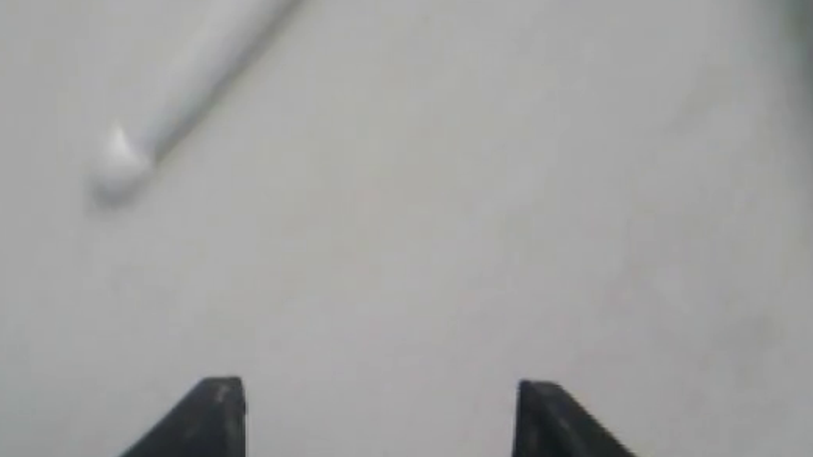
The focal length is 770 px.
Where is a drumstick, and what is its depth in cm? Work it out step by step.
Pixel: (216, 38)
Endpoints: (211, 10), (256, 48)
Apparent span = √((256 − 211)² + (48 − 10)²) = 59 px
Physical span ≈ 1.6 cm
Distance = focal length × physical span ÷ apparent span = 770 × 1.6 ÷ 59 = 20.9 cm
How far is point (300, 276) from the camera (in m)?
0.213
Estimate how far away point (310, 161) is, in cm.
20.2
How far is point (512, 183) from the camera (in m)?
0.184
